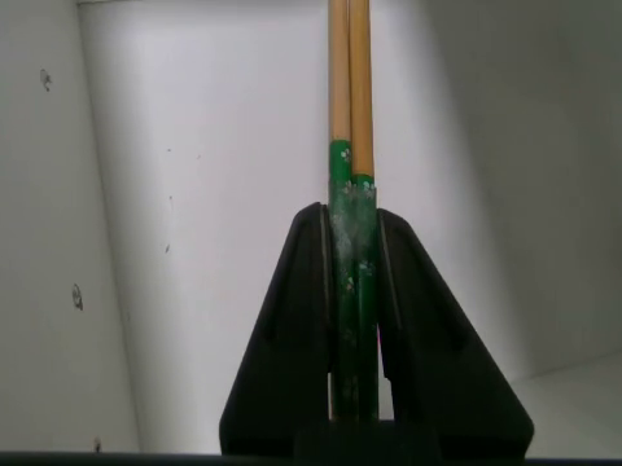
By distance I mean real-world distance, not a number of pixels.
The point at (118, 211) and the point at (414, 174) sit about 179 millimetres from each other.
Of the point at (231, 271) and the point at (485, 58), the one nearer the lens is the point at (231, 271).
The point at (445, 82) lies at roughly 287 millimetres from the camera.
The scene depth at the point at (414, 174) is 270 millimetres.
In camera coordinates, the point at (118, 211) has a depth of 241 millimetres.
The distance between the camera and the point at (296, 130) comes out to 264 millimetres.
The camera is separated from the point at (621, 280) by 268 millimetres.
